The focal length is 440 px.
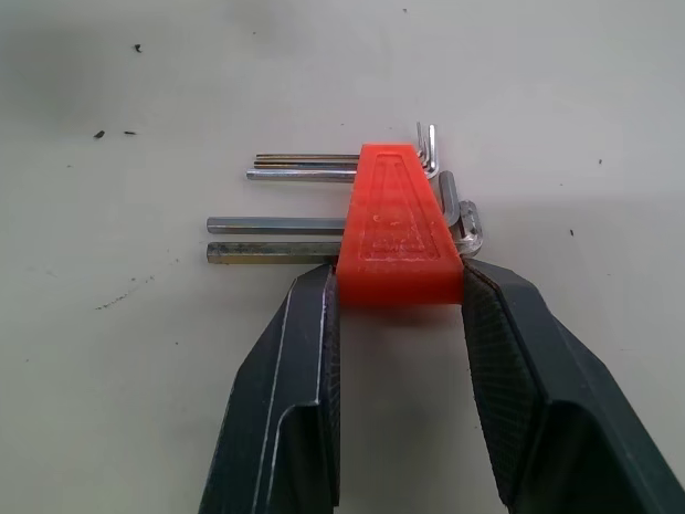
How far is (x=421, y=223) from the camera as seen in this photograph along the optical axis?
98 mm

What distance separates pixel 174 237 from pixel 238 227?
0.017m

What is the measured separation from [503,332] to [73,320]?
9.4 centimetres

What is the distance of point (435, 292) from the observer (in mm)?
91

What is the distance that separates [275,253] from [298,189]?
0.022m

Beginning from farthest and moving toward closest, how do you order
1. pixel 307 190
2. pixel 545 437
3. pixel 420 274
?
pixel 307 190 → pixel 420 274 → pixel 545 437

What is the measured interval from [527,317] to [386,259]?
31mm

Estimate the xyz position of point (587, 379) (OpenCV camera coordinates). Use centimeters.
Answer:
(3.3, 1.7, 6.0)

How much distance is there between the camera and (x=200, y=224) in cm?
11.3

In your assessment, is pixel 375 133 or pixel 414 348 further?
pixel 375 133

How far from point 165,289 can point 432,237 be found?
0.211 feet

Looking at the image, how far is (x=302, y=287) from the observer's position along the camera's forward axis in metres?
0.080

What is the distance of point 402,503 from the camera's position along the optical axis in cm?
7.5

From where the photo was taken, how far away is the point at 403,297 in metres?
0.093

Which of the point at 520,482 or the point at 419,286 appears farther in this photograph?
the point at 419,286

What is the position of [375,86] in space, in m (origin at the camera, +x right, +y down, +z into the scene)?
(0.011, -0.056, 0.143)

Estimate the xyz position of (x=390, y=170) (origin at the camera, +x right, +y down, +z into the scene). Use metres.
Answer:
(0.012, -0.021, 0.109)

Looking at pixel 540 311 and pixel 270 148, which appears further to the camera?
pixel 270 148

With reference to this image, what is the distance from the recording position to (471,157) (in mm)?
129

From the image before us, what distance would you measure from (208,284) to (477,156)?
84 millimetres

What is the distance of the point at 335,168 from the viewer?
121mm

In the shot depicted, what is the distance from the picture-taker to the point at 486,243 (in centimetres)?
11.6

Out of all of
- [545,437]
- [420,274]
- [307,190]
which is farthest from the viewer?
[307,190]
